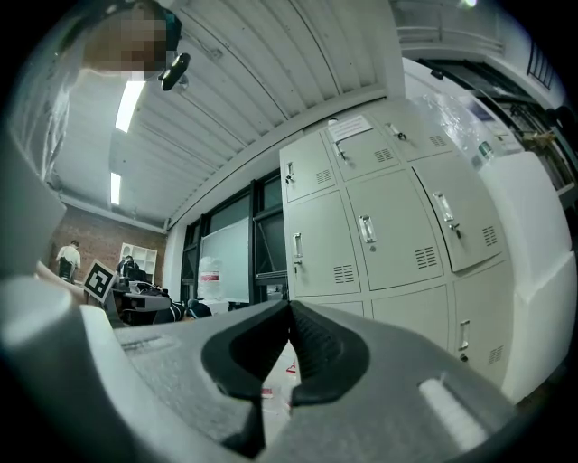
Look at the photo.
Give the depth of the lockers at column 379, row 235 relative to the camera. [cm] Leave out the unit.
44.0
The lockers at column 379, row 235 from the spot at pixel column 396, row 123, distance (cm)? Leave out the unit.
61.2
So how far away from us is the spot at pixel column 294, row 142 in this picture (cm)? Leave out the unit.
81.3
How far off is the spot at pixel column 222, row 150 from whoever took this picture (cm)? Leave out the unit.
184.1
Where along the depth axis is the spot at pixel column 396, row 123, counting from the camera (cm)? Leave out the unit.
48.6
Camera distance of the spot at pixel column 219, row 192 (cm)? Leave out the unit.
232.5
For the spot at pixel column 324, row 157 and the spot at pixel column 376, row 146, which is farther from the camera?
spot at pixel column 324, row 157
